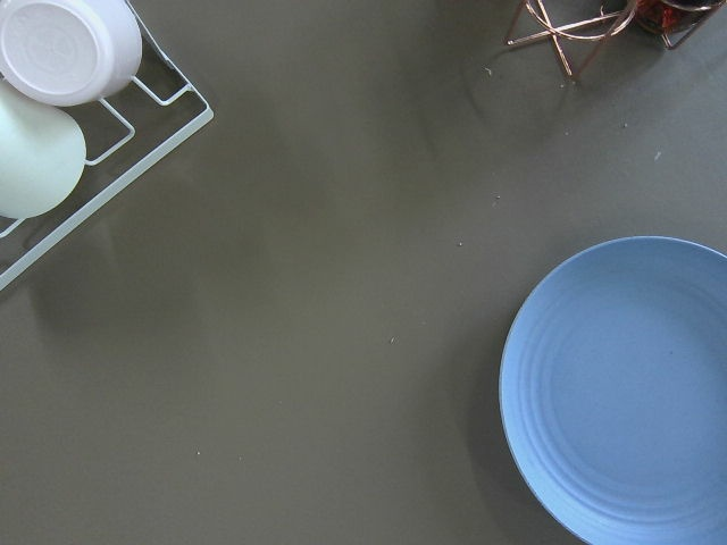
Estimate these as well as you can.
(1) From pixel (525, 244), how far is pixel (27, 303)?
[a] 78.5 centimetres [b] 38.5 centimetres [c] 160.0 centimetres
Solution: [b]
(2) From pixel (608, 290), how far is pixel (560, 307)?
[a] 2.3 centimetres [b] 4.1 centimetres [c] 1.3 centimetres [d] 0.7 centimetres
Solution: [b]
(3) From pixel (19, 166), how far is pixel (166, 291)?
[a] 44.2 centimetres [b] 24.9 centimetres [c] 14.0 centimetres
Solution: [c]
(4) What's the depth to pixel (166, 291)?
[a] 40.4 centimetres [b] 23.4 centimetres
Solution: [a]
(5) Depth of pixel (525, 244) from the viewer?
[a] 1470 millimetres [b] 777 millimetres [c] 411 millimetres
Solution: [c]
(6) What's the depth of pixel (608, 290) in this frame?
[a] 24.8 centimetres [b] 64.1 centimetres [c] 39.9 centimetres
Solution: [c]
